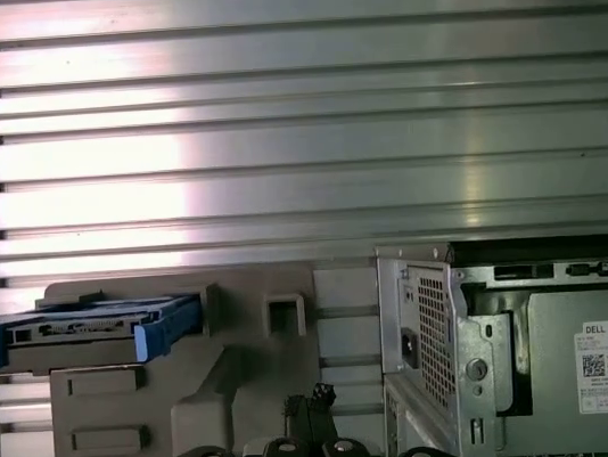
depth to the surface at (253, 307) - 35.8 centimeters
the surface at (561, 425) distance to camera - 21.1 centimeters
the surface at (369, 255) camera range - 37.0 centimeters
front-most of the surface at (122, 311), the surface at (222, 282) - The surface at (122, 311)
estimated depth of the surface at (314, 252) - 36.8 centimeters
